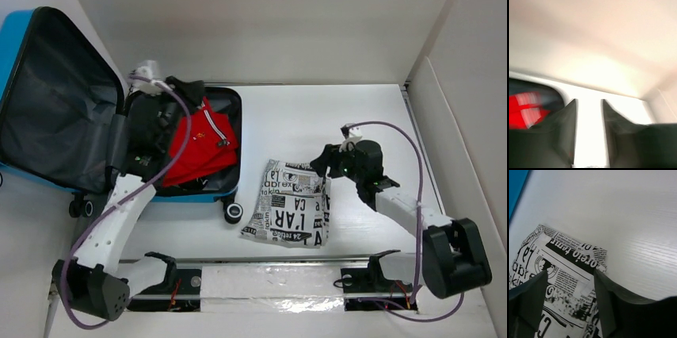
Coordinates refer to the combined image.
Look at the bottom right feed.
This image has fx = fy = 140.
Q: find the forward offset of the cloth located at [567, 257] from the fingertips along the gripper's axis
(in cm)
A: 6.7
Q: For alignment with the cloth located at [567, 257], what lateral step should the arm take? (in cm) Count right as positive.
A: -0.7
